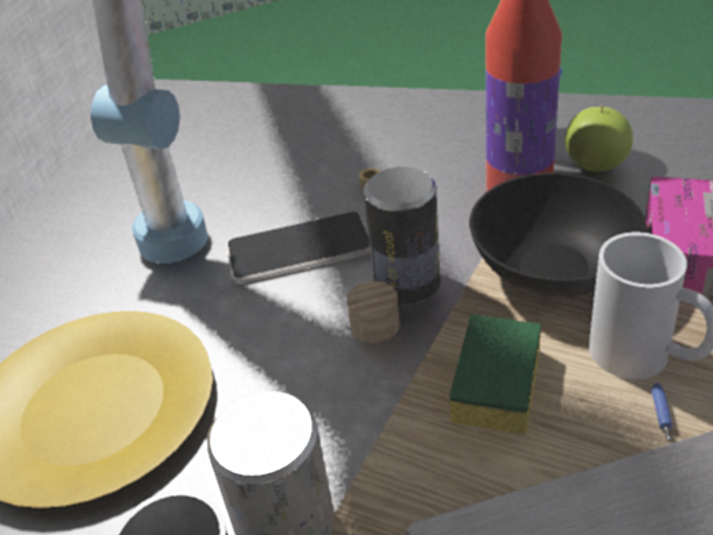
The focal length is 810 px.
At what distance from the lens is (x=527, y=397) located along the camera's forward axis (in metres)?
0.640

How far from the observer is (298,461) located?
52.6 cm

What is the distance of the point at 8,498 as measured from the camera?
642 mm

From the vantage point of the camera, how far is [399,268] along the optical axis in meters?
0.745

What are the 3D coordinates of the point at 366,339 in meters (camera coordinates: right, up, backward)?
(0.010, -0.066, -0.747)

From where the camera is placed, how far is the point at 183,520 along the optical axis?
22.32 inches

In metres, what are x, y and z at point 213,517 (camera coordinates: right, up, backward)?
(-0.094, -0.165, -0.551)

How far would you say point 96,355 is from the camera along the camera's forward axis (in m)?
0.766

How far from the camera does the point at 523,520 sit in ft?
1.918

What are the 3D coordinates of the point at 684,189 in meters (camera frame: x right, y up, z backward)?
(0.328, 0.077, -0.789)

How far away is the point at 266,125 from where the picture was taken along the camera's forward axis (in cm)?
106.7

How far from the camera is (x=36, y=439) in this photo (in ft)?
2.290
